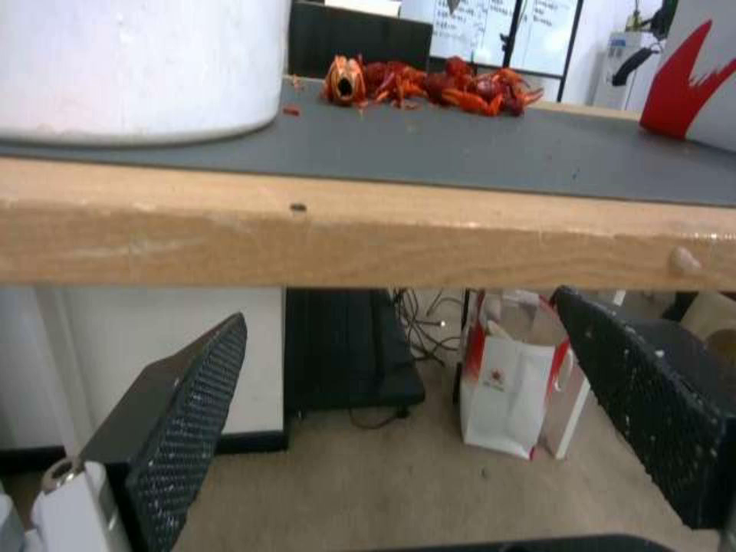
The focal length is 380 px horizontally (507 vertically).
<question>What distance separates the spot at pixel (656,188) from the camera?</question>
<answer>22.1 cm</answer>
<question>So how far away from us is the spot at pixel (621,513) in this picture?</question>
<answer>102.6 cm</answer>
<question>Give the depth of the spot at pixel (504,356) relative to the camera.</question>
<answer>102.9 cm</answer>
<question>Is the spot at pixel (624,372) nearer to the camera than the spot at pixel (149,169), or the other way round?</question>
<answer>the spot at pixel (624,372)</answer>
